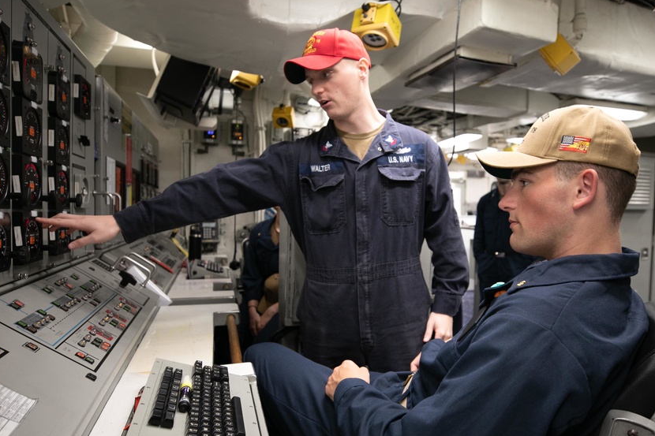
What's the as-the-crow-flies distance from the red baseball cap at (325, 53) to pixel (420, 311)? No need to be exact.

0.8 m

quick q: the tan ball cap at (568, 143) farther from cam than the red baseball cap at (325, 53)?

no

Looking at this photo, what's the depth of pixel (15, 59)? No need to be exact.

1.2 m

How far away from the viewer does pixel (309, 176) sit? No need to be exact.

1.6 m

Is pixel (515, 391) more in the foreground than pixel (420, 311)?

yes

